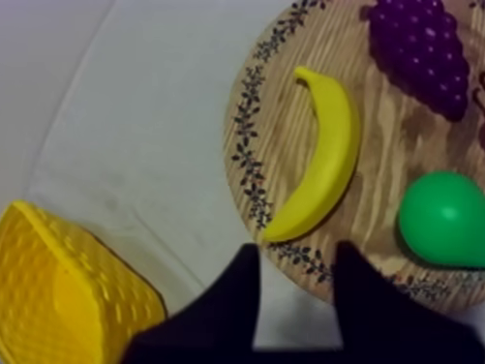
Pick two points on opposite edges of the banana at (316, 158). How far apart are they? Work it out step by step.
Real size ≈ 13.6 cm
Opposite edges: (301, 236), (333, 79)
Apparent size = √((333 - 301)² + (236 - 79)²) = 160 px
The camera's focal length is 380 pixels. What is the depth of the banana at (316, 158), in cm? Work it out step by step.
Distance = focal length · real size / apparent size = 380 · 13.6 / 160 = 32.3 cm
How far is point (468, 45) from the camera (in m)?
0.299
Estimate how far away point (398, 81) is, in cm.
32.3
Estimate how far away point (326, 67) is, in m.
0.346
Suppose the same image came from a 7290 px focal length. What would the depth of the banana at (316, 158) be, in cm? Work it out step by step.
Distance = focal length · real size / apparent size = 7290 · 13.6 / 160 = 619.6 cm
